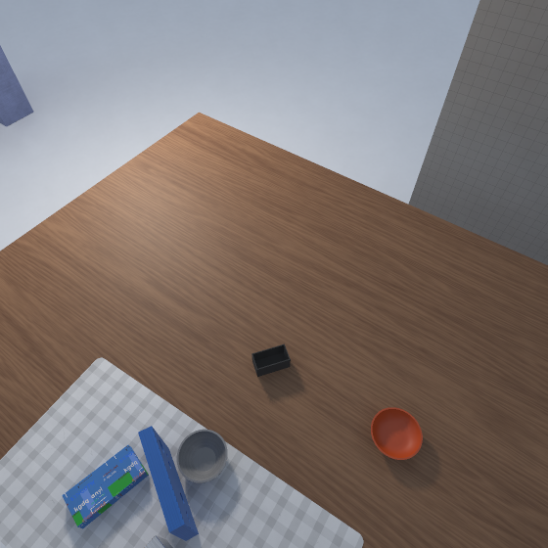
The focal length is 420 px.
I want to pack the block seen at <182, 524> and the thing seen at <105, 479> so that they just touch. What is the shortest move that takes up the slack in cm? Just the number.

2.4

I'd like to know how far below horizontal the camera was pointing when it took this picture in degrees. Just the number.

53

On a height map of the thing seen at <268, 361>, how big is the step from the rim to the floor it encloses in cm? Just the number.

3.3

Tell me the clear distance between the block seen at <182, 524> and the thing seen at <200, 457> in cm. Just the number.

0.7

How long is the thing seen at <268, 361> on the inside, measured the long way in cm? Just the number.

6.6

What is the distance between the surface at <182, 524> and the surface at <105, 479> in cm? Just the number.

21.0

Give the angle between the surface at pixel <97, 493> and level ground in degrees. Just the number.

0

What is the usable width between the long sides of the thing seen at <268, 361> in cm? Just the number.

3.3

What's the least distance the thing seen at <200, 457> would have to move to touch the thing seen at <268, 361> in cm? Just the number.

13.8

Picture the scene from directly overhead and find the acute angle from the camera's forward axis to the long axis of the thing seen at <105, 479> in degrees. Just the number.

49

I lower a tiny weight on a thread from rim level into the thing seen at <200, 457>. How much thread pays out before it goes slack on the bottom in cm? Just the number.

2.9

